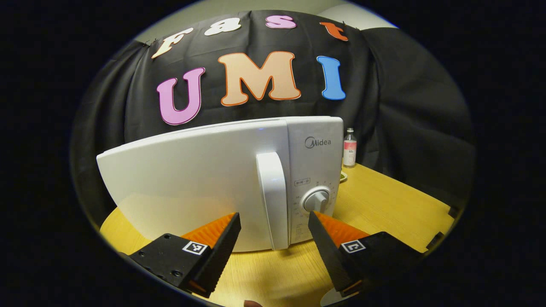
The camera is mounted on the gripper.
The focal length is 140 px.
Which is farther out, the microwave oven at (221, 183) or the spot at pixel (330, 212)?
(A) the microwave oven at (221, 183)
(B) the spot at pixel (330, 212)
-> B
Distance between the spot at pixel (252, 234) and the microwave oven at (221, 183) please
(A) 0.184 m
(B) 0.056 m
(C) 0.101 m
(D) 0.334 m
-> C
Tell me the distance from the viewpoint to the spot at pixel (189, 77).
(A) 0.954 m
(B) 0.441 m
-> B
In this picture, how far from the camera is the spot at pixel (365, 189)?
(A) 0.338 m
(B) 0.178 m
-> A
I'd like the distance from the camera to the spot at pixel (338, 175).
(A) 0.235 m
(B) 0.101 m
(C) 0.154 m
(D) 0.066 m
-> C
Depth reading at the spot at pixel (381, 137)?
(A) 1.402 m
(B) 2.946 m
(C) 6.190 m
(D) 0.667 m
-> D
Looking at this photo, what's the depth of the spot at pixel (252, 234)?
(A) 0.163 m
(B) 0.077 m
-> A
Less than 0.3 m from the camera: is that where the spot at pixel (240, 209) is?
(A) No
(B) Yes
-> B
